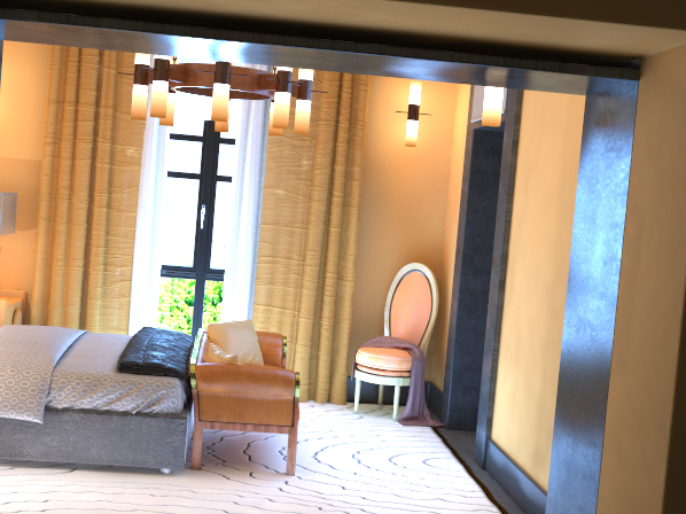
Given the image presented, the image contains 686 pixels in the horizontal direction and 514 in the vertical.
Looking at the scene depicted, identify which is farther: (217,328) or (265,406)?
(217,328)

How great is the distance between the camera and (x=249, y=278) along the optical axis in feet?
25.5

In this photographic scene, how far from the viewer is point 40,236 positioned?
24.8 ft

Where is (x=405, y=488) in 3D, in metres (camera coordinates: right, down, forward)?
(0.35, 1.29, 5.69)

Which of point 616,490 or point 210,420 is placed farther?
point 210,420

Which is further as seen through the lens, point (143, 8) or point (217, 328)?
point (217, 328)

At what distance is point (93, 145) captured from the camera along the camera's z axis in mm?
7602

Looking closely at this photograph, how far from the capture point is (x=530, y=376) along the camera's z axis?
5580mm

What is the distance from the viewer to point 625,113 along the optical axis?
3.91 metres

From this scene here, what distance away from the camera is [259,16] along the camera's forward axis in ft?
11.8

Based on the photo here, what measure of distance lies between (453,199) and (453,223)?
20 cm

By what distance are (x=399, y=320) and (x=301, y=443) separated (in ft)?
5.49

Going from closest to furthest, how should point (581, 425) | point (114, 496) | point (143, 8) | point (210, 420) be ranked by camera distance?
point (143, 8), point (581, 425), point (114, 496), point (210, 420)

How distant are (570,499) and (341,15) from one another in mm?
2161

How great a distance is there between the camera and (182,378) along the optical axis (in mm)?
5610

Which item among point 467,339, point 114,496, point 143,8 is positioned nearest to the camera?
point 143,8

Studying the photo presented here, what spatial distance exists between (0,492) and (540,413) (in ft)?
9.07

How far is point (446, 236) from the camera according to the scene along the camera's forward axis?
802 cm

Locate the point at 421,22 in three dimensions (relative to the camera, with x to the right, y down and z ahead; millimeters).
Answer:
(266, -796, 3457)

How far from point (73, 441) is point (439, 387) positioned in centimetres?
326

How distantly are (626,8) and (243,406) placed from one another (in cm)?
329

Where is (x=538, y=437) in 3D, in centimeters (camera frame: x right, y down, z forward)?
(102, 95, 536)

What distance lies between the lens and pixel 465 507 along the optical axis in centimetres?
541
